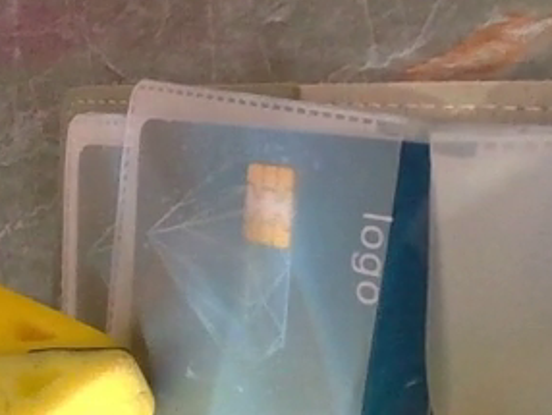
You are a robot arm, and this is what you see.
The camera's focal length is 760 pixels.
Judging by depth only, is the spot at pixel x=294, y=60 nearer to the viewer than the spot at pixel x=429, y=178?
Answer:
No.
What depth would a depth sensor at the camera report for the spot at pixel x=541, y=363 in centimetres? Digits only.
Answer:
7.7
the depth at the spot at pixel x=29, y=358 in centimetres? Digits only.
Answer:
10.9
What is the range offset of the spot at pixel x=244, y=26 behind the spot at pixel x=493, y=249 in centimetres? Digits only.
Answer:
4.0
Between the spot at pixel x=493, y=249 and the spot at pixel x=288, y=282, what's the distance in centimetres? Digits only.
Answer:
3.0
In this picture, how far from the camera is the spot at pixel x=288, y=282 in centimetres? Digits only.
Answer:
10.1
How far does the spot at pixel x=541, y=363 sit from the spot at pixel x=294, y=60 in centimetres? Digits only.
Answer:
5.8
